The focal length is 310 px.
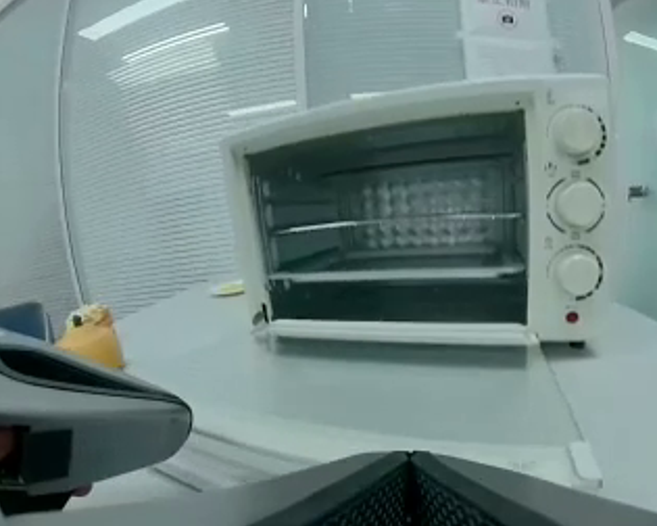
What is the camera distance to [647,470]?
9.8cm

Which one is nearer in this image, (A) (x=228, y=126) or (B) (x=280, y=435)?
(B) (x=280, y=435)

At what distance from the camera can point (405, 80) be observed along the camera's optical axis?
3.023 ft

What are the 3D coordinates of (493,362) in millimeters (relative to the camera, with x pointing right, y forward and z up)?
(159, 267, -97)

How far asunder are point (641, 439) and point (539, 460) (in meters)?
0.082

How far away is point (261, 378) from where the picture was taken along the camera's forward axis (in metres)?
0.322

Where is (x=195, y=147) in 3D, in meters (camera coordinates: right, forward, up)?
(-0.463, 1.072, 0.394)

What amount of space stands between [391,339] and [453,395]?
104 mm

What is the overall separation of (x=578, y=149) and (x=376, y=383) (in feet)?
0.900

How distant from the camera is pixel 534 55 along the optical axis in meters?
0.806

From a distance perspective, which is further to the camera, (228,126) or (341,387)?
(228,126)

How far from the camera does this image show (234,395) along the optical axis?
11.64 inches

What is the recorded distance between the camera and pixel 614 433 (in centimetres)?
13.6

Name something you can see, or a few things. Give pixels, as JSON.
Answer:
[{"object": "wire rack", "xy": [395, 272]}]

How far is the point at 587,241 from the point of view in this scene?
21.4 cm

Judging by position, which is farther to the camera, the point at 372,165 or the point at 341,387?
the point at 372,165

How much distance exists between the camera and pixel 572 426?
0.157 meters

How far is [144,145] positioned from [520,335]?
4.280ft
